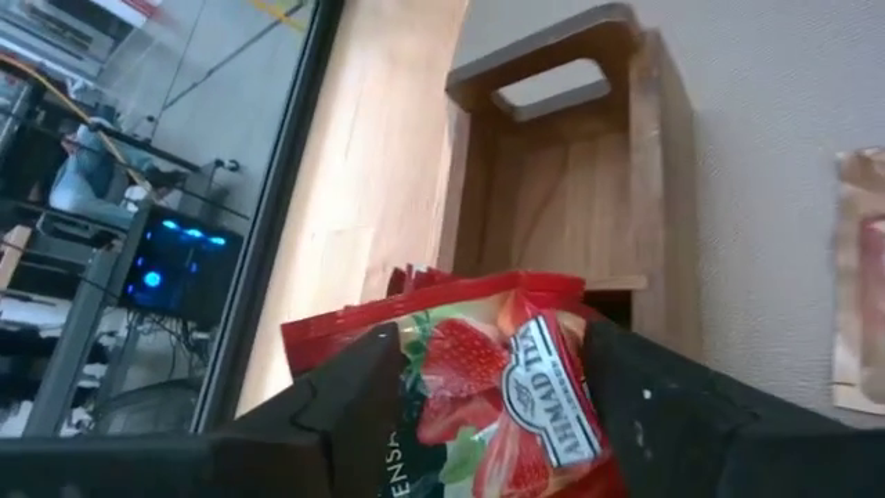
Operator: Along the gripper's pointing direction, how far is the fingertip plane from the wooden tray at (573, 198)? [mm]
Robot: 86 mm.
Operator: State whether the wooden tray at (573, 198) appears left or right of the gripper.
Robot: Right.
